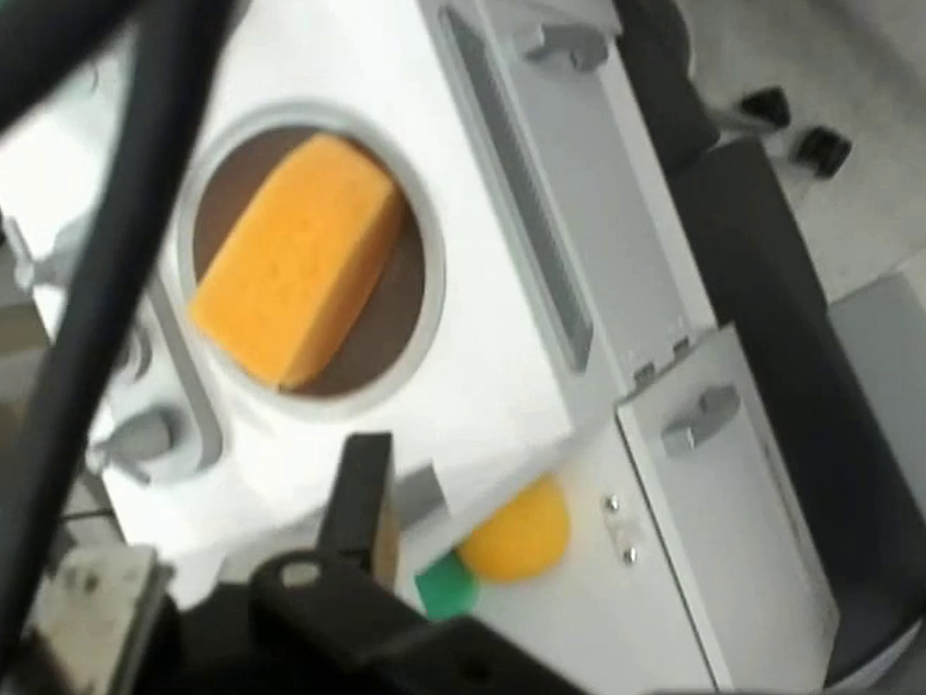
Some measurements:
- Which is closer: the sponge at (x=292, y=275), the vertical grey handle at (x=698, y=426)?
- The sponge.
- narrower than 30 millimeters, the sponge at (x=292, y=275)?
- no
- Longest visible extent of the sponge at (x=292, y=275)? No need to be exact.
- Roughly 119 millimeters at its longest.
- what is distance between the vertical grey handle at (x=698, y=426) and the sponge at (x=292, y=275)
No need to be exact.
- I'd say 263 millimeters.
